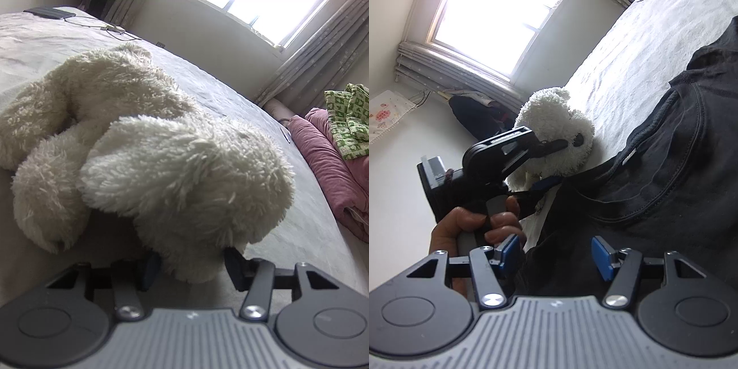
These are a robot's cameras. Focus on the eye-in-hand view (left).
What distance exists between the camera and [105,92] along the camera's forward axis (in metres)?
0.155

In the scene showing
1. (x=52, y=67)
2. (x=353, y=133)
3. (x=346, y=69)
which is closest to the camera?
(x=52, y=67)

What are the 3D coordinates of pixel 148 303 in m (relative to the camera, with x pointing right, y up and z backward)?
(-0.028, -0.087, -0.138)

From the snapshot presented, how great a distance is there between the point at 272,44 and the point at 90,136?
222.9cm

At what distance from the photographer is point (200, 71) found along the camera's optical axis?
0.891m

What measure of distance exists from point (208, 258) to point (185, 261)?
0.053 feet

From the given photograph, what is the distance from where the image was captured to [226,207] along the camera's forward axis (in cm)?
11.2

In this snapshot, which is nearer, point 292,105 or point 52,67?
point 52,67

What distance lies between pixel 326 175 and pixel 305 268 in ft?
2.391

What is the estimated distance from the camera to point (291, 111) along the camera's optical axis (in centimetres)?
185.1

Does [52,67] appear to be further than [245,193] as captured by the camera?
Yes

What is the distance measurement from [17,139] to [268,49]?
85.76 inches

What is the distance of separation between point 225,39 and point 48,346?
2179 mm

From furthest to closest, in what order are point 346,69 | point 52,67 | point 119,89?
1. point 346,69
2. point 52,67
3. point 119,89

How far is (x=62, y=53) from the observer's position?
0.353 metres

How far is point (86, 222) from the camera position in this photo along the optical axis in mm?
139

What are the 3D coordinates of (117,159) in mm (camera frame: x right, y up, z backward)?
(-35, 13, -107)

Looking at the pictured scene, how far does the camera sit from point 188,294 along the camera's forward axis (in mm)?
161

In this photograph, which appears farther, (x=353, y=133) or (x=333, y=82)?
(x=333, y=82)

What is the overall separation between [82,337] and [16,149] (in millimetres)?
147

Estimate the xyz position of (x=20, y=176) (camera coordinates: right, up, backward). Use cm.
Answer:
(-10.7, 0.7, -10.7)

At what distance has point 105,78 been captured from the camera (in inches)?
6.27

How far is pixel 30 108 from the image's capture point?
135 mm
